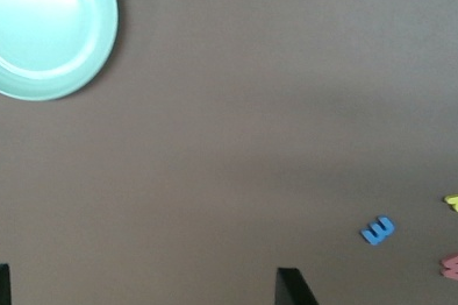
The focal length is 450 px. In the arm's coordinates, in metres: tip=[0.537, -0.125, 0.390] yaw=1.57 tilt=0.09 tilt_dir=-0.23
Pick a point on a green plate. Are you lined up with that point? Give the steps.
Green plate: pixel (30, 0)
Spot straight below the gripper: (170, 114)
Offset right in the image ≈ -0.161 m
Offset up in the image ≈ 0.139 m
Image right, in the arm's axes = (cos(yaw), sin(yaw)) = (cos(1.57), sin(1.57)) = (0.001, 1.000)
Image up, in the arm's axes = (-sin(yaw), cos(yaw)) = (-1.000, 0.001)
Move = offset right × image right + offset up × image up = -0.161 × (0.001, 1.000) + 0.139 × (-1.000, 0.001) = (-0.139, -0.161) m
Target = tip + move = (0.537, -0.125) + (-0.139, -0.161) = (0.398, -0.286) m
Distance to move = √((-0.139)² + (-0.161)²) = 0.213 m
Lined up (within 0.02 m)? 0.213 ≥ 0.02, so no
